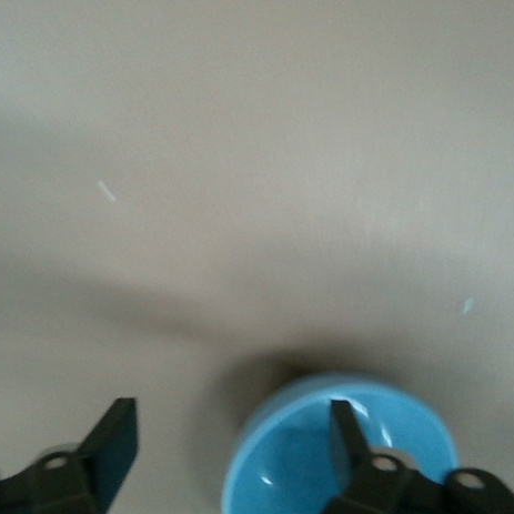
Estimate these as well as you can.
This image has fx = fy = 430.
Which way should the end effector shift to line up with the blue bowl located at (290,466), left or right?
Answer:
Right
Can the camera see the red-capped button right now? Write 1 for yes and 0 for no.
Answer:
0
